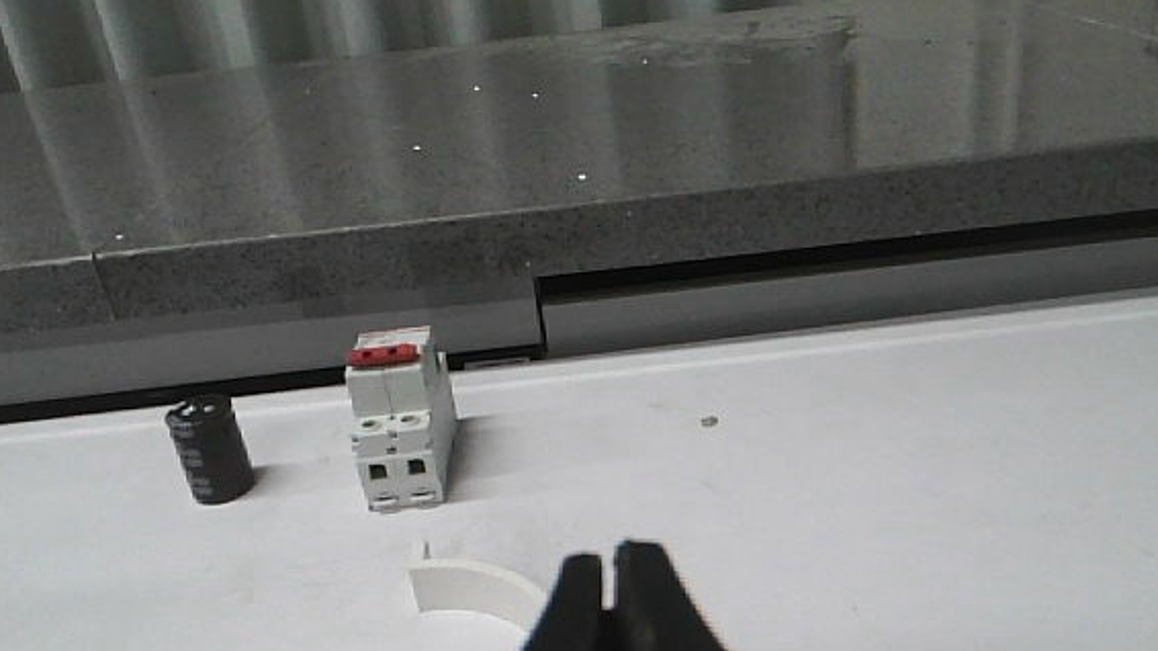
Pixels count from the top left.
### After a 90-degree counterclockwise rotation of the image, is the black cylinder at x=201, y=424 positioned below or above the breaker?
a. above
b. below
b. below

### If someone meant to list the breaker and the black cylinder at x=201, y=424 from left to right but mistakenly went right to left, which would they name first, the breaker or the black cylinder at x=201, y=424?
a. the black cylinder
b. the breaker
b. the breaker

